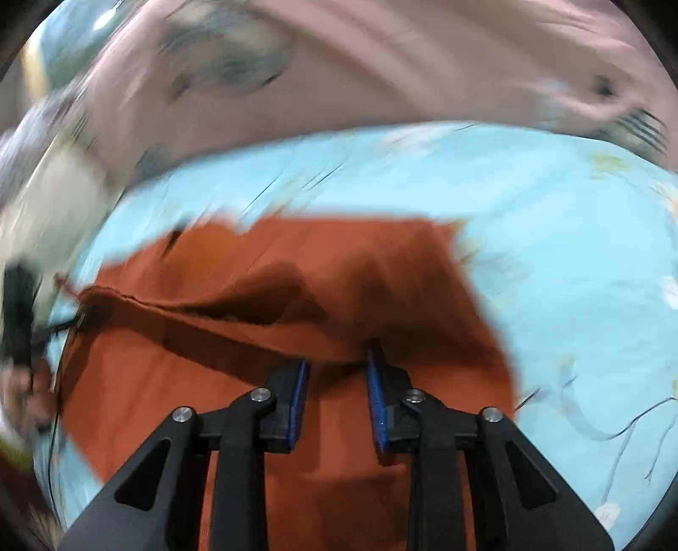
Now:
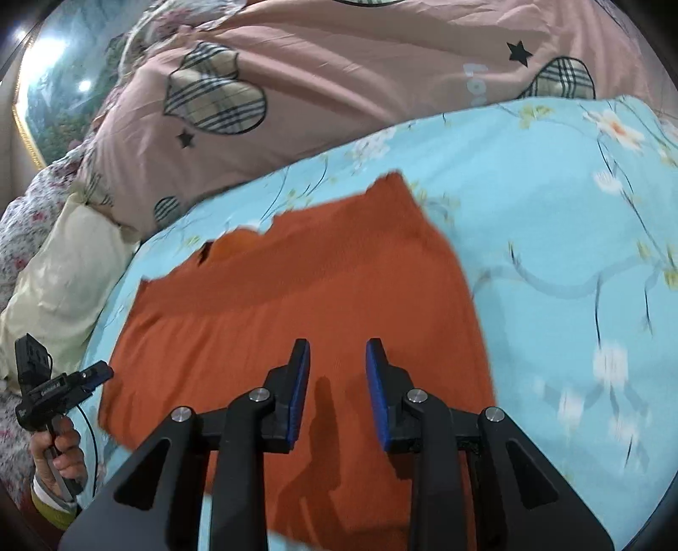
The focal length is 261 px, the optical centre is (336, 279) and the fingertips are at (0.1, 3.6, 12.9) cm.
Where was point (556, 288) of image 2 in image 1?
[594, 431]
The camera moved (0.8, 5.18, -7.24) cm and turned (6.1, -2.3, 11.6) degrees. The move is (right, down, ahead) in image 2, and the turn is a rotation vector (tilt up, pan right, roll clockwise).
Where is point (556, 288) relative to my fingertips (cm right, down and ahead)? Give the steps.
Match in image 1: (594, 431)
Lens distortion: too large to triangulate
Depth ≈ 12.7 cm
Right of the camera ≈ 14.6 cm
Down from the camera ≈ 0.6 cm
From the fingertips = (right, down, depth) − fingertips = (14.6, 0.6, 12.7) − (0.1, 3.6, 12.9) = (14.5, -3.0, -0.2) cm
Would the fingertips close on that exact spot? no
